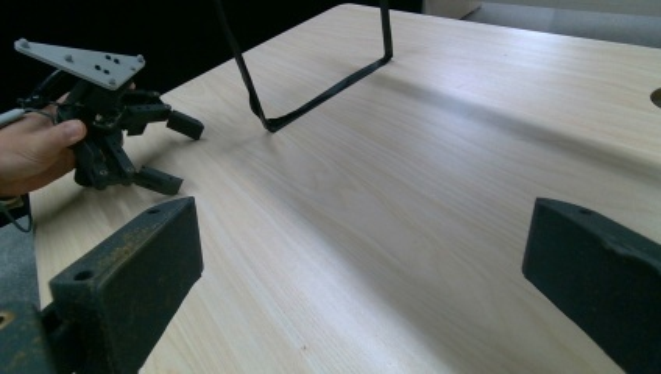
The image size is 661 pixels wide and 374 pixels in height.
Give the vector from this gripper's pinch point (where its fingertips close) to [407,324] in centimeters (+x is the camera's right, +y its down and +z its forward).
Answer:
(3.7, 7.6, 8.9)

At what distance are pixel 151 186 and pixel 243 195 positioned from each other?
9.1 centimetres

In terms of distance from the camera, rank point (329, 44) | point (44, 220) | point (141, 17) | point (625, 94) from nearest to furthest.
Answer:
point (625, 94)
point (44, 220)
point (329, 44)
point (141, 17)

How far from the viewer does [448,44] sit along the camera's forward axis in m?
0.431

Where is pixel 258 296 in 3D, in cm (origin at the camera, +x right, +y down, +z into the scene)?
(-5.0, 7.7, 23.6)

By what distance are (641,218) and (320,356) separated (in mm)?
219

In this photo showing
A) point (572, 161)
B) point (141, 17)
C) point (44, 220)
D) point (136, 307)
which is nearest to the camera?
point (136, 307)

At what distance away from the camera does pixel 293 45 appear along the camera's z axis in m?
0.539

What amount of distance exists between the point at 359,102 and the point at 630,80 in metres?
0.253

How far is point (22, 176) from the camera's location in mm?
303

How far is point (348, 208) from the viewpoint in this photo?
10.86 inches

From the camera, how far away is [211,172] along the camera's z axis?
35.2 cm

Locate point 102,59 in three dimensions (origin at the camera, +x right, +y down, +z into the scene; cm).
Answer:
(-19.9, -11.1, 29.4)

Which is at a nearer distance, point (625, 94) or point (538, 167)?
point (538, 167)

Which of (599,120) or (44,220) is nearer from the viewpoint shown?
(599,120)

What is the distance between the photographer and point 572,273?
0.078 m

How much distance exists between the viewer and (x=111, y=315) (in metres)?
0.059

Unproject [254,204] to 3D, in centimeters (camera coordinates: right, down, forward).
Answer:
(-6.7, 1.6, 30.2)

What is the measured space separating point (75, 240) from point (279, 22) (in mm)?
548

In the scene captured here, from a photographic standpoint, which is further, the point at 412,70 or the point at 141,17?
the point at 141,17

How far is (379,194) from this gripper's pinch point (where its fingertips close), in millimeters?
169

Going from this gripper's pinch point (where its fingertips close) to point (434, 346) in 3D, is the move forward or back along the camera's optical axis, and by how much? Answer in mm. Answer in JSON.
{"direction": "forward", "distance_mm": 77}

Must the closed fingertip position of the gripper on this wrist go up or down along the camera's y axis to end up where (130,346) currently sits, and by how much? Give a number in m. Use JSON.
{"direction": "down", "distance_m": 0.024}

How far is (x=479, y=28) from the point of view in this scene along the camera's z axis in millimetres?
443

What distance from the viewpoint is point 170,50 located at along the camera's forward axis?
2.116 feet

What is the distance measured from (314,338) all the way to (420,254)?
0.089 metres

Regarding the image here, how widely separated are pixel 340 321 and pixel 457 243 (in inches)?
3.71
